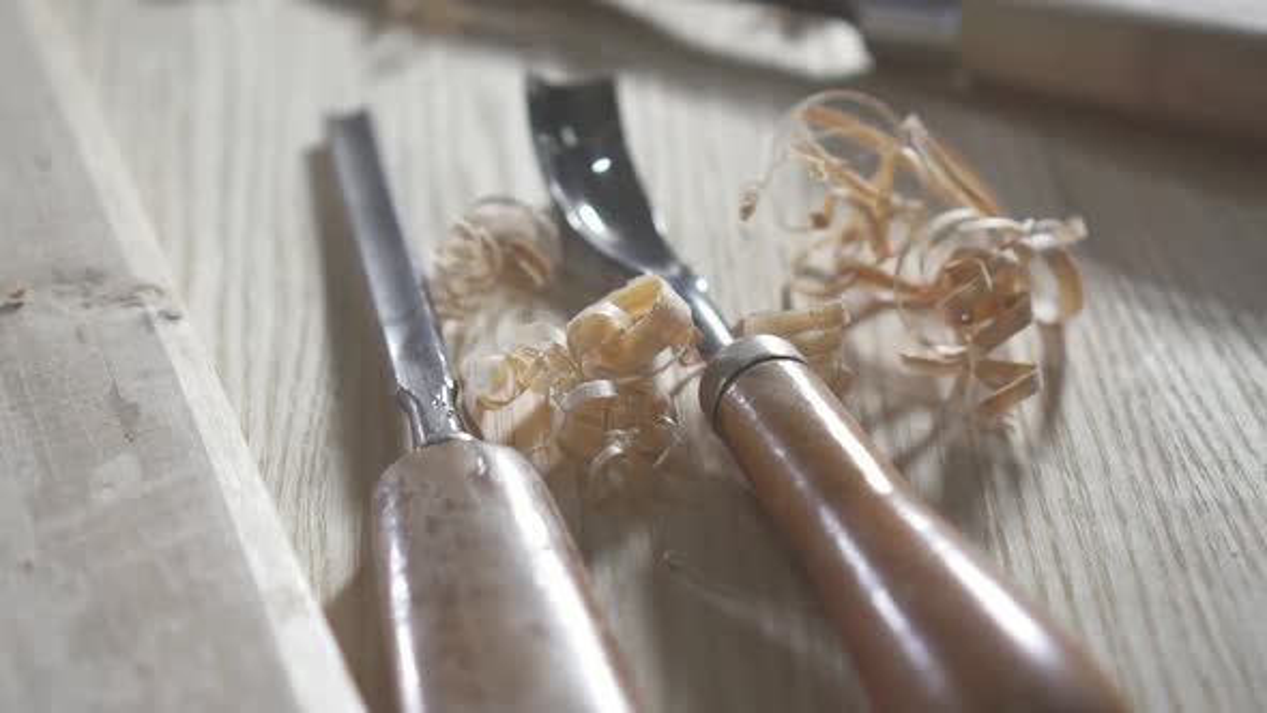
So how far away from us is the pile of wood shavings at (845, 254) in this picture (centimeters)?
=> About 42.0 cm.
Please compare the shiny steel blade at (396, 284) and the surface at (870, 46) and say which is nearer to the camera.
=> The shiny steel blade at (396, 284).
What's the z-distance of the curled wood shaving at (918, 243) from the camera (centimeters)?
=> About 41.1 cm.
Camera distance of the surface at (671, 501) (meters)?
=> About 0.361 m.
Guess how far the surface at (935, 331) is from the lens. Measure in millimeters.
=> About 401 mm.
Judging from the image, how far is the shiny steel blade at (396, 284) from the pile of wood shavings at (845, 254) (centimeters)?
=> About 10.7 cm.
